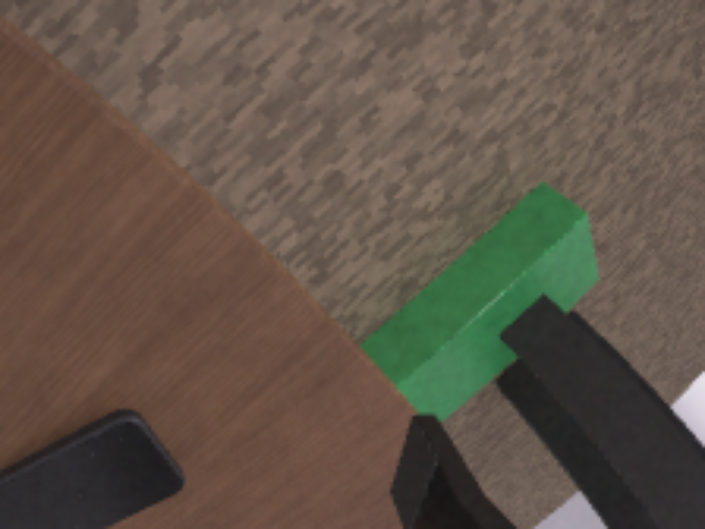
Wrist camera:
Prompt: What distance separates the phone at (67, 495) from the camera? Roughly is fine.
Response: 22 cm

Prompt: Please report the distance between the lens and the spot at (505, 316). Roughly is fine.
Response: 170 cm

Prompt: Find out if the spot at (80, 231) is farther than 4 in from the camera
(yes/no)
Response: yes

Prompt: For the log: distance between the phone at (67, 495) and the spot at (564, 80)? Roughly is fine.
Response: 174 cm

